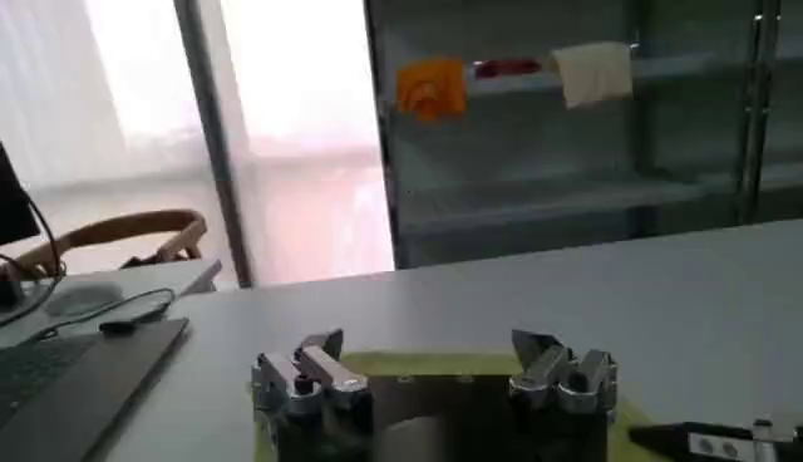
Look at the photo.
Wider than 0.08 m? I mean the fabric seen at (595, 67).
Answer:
Yes
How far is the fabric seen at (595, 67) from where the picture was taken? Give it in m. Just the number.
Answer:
1.105
